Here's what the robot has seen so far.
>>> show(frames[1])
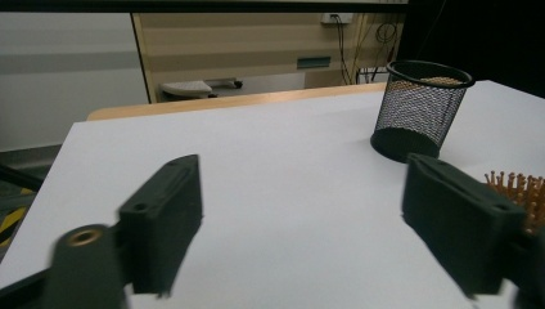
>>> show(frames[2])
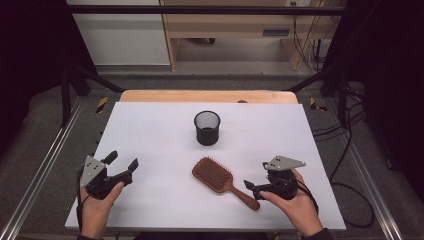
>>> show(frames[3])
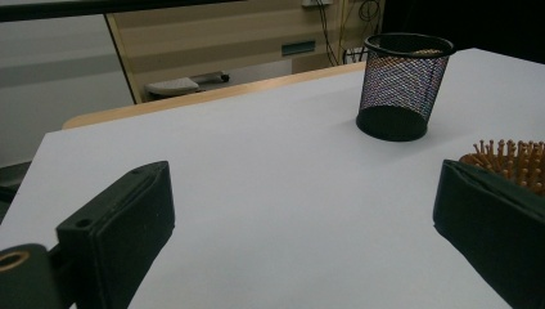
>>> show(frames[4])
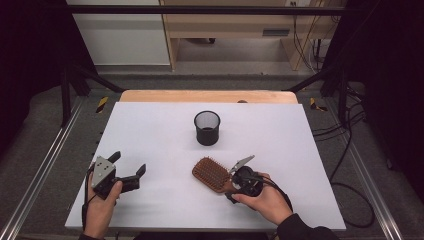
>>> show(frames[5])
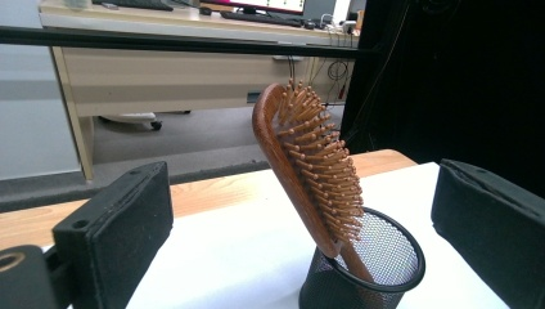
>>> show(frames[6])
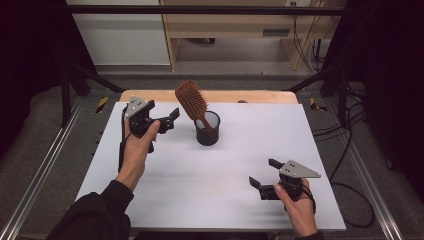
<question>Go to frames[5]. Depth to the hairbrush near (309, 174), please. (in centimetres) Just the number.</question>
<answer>16.7</answer>
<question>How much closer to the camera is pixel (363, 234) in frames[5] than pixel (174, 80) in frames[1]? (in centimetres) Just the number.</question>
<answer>114.8</answer>
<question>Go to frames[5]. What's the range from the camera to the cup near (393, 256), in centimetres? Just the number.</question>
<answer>25.0</answer>
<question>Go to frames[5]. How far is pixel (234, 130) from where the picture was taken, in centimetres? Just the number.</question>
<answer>197.0</answer>
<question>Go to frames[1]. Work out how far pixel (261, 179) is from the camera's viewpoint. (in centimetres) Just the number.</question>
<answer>29.2</answer>
